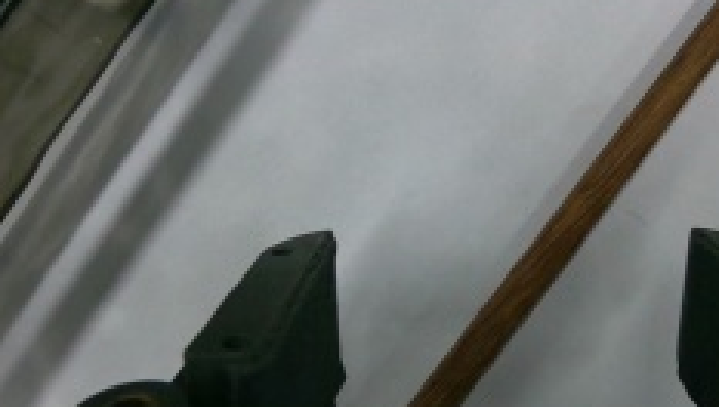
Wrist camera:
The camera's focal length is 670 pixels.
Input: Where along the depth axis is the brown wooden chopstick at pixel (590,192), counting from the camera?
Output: The camera is 4.6 inches from the brown wooden chopstick at pixel (590,192).
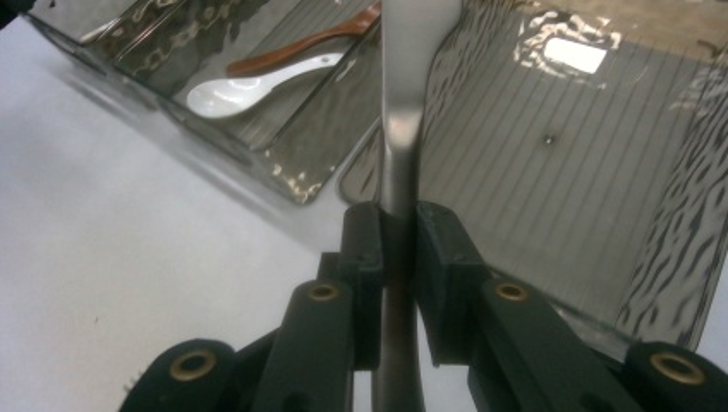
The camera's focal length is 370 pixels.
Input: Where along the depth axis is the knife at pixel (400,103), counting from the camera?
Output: The camera is 3.3 inches from the knife at pixel (400,103).
